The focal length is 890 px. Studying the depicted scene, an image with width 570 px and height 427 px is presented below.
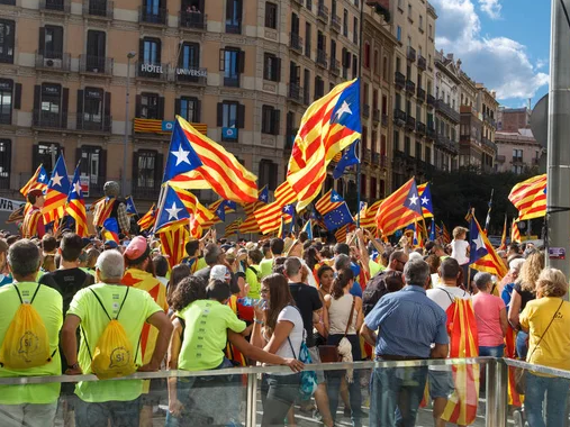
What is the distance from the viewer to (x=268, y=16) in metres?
44.8

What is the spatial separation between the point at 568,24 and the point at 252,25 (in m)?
36.8

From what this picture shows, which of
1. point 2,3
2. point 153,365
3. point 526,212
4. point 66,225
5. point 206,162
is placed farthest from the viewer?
point 2,3

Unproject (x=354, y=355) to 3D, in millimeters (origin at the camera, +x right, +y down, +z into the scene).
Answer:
(747, 1525, 9577)

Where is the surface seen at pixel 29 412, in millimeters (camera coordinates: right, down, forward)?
(-1565, 1224, 5435)

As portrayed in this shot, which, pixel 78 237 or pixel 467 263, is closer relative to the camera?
pixel 78 237

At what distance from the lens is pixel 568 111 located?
27.1 ft

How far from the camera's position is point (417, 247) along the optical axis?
1695 centimetres

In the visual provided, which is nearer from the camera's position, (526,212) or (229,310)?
(229,310)

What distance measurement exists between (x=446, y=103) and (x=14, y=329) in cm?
7427

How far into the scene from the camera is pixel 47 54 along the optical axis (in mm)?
40378

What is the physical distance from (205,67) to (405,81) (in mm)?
24644

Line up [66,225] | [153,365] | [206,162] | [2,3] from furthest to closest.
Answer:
[2,3] > [66,225] > [206,162] > [153,365]

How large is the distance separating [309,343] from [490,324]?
1.79m

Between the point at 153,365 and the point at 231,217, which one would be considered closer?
the point at 153,365

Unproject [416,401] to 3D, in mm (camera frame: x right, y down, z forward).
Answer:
(989, 1416, 6730)

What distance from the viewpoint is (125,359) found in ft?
18.2

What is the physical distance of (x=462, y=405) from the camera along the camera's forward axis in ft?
22.6

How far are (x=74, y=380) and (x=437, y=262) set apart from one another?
238 inches

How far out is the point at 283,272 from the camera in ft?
29.6

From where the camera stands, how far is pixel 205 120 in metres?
43.3

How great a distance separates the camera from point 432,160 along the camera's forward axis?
72897 mm

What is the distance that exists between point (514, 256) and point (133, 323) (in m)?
7.34
